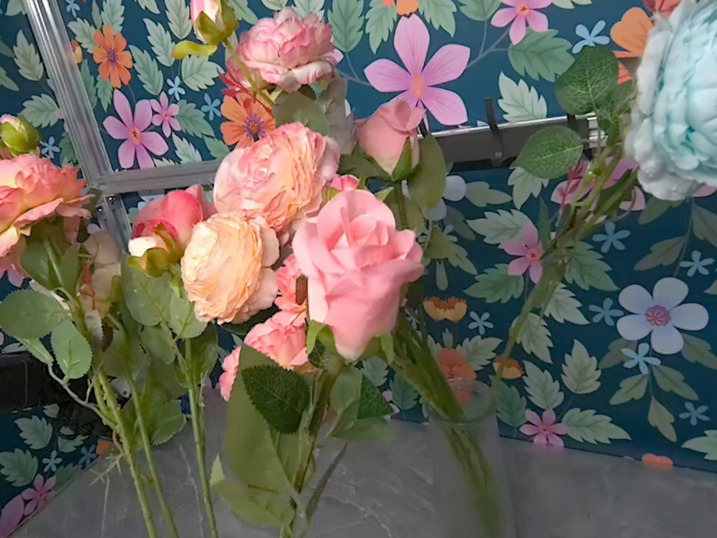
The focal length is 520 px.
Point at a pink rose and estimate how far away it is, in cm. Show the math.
Position in the image: (359, 258)
Edges: (315, 217), (396, 317)
Apparent size = sqrt((396 - 315)**2 + (317 - 217)**2) = 129 px
Real size ~ 5.2 cm
Depth = focal length * real size / apparent size = 520 * 5.2 / 129 = 21.0 cm
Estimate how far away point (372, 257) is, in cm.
20.4
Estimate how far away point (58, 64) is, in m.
0.877
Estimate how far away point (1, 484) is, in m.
0.834
